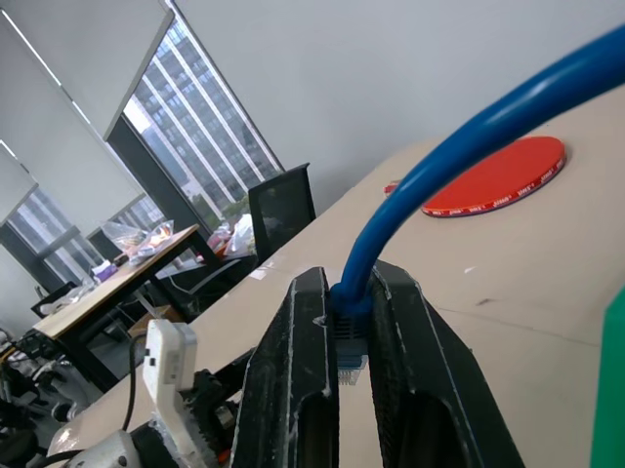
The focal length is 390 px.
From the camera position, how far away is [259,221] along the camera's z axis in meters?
1.113

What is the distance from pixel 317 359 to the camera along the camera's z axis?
2.45 inches

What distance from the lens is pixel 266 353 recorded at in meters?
0.068

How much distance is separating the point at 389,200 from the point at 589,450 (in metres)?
0.180

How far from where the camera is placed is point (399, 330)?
66 mm

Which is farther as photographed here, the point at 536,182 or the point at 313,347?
the point at 536,182

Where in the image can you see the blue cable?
[459, 136]

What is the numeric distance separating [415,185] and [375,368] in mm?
36

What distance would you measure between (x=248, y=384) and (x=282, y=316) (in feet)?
0.053

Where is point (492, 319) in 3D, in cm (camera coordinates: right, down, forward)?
(13.1, 6.0, 27.2)

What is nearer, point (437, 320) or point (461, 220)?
point (437, 320)

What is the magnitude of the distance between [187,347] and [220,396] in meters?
0.042

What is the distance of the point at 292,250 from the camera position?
0.672 m

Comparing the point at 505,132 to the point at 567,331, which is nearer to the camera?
the point at 505,132

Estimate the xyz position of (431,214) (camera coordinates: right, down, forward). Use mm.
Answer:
(148, -23, 461)

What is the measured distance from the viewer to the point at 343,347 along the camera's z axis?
0.284 feet

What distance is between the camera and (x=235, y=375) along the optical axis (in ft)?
0.867

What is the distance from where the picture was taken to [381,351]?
0.067 metres
